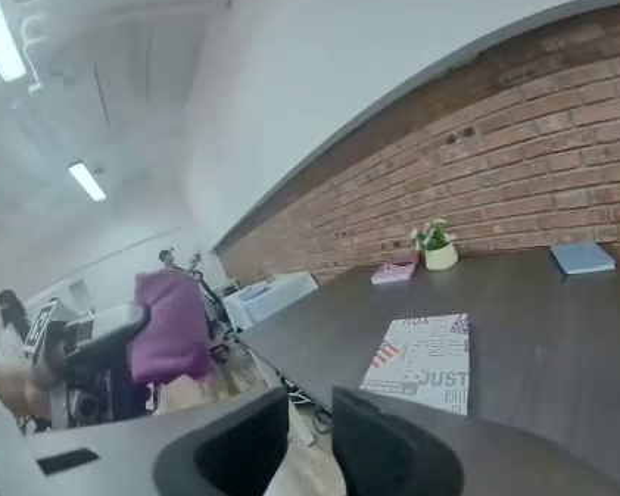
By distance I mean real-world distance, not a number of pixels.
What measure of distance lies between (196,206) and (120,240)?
64.97 inches

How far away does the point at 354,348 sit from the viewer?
50.6 centimetres

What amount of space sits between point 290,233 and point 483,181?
138.5cm

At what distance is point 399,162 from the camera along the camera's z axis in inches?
36.34

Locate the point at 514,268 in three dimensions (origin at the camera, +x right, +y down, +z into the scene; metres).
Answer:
(0.618, 0.041, 0.533)

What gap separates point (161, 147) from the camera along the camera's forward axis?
2970 millimetres

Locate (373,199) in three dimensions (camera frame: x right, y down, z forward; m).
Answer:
(0.316, -0.248, 1.100)

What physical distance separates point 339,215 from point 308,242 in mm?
415

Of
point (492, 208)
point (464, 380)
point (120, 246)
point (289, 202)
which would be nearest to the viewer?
point (464, 380)

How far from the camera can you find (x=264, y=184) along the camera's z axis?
63.09 inches

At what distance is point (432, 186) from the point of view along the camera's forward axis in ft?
2.77

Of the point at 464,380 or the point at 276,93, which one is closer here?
the point at 464,380

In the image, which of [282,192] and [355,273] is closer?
[355,273]

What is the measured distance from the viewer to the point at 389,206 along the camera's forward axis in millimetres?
1039

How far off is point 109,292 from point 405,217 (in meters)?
4.73

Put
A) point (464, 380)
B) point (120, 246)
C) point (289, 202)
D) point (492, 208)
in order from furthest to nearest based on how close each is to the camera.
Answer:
point (120, 246) > point (289, 202) > point (492, 208) > point (464, 380)

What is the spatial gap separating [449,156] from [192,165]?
10.704 feet

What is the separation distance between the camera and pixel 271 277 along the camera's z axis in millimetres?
2117

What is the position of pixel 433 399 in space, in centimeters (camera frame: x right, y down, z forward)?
(17.5, 20.5, 24.1)

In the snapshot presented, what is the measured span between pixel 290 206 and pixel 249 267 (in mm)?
1537

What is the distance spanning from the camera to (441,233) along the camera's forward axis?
756mm

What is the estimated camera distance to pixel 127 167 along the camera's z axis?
2.97 metres

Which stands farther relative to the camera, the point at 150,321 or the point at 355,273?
the point at 355,273
